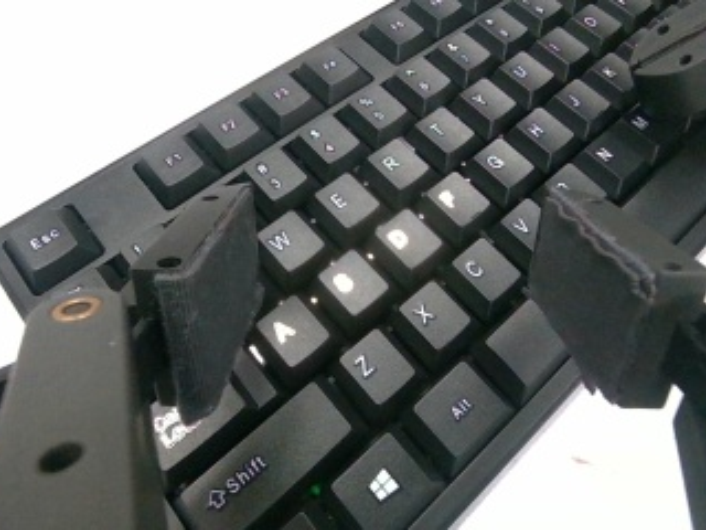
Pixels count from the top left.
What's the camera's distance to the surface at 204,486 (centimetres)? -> 9.9
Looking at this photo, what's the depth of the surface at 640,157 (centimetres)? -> 13.8
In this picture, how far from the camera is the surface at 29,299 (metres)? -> 0.118
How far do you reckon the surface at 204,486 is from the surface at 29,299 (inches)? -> 2.5
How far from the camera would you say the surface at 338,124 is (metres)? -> 0.138
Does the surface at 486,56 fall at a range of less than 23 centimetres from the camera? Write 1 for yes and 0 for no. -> 1
